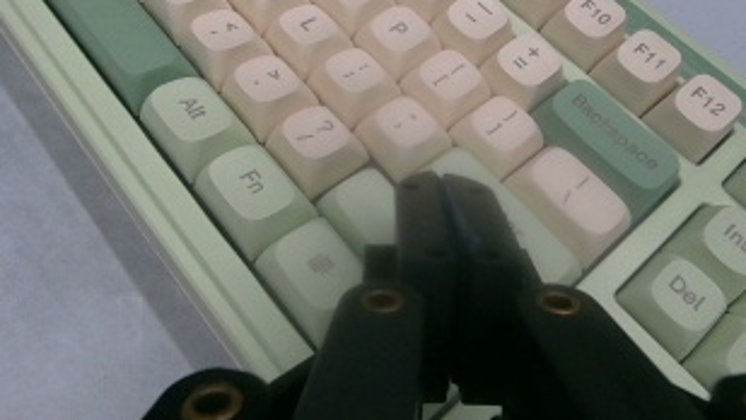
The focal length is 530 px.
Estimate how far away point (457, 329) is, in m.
0.078
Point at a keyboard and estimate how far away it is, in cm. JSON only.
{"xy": [283, 59], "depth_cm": 13.4}
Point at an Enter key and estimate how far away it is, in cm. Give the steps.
Location: (590, 126)
Edge pixels: (551, 97), (665, 193)
Size in pixels = √((665 - 551)² + (193 - 97)²) = 149 px
Physical size ≈ 3.5 cm
Depth = focal length × physical size / size in pixels = 530 × 3.5 / 149 = 12.4 cm
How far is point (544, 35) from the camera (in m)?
0.148
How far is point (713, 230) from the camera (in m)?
0.117
